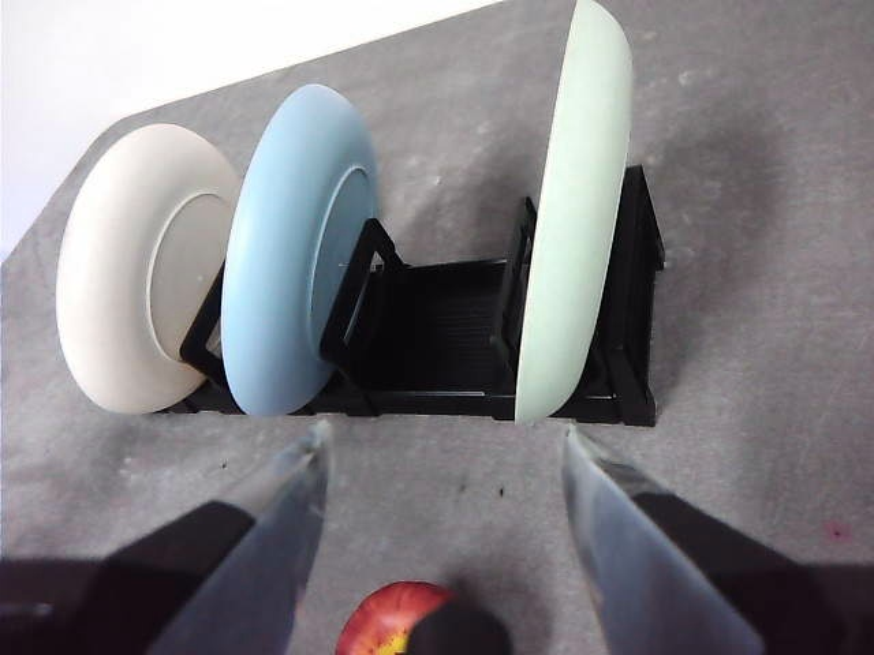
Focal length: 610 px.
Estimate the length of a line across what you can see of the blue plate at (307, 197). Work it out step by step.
Actual size ≈ 17.8 cm
Edges: (250, 412), (338, 94)
Size in pixels = √((338 − 250)² + (412 − 94)²) = 330 px
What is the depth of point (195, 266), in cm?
41.8
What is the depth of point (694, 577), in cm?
7.9
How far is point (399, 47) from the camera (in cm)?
68.2
